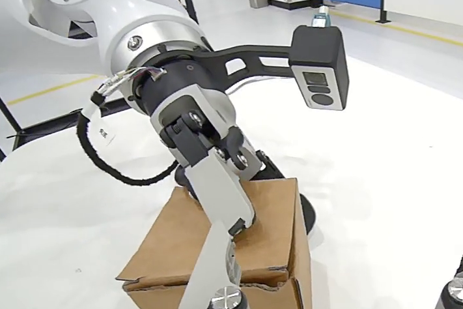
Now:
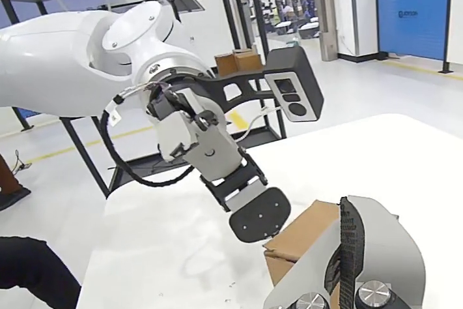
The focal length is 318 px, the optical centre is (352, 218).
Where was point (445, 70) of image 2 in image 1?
[383, 19]
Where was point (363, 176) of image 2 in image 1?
[308, 123]
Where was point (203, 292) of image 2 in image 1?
hidden
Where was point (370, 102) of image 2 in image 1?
hidden
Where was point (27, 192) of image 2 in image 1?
out of view
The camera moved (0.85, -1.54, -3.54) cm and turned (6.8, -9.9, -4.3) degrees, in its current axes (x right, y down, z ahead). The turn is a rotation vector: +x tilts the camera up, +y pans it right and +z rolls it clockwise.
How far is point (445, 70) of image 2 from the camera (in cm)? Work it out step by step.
Match in image 1: (383, 19)
Lens distortion: too large to triangulate
Depth by eye: about 313.7 cm
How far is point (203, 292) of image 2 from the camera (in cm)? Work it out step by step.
Match in image 1: hidden, so can't triangulate
Depth by eye: about 32.0 cm
